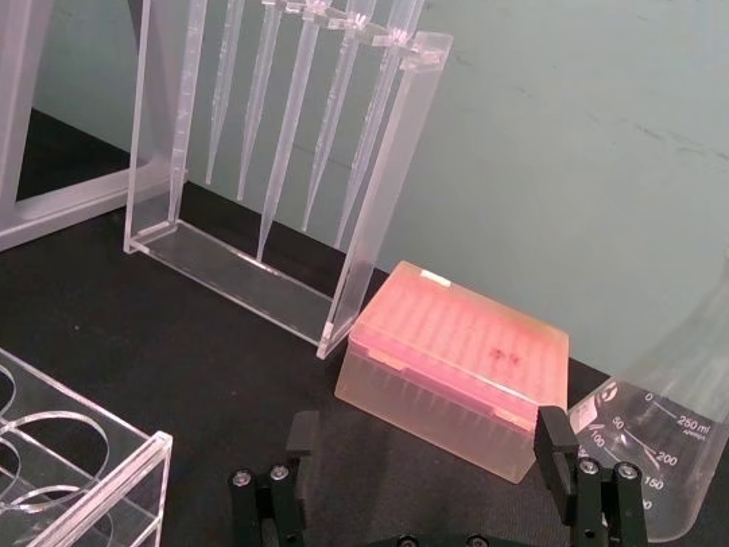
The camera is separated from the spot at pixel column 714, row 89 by 53.6 cm.
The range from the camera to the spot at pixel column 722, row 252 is 60.2 cm.
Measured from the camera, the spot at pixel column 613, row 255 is 65.0 cm away.
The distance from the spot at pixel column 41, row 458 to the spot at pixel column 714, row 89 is 64.8 cm.
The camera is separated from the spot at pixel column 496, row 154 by 64.7 cm.
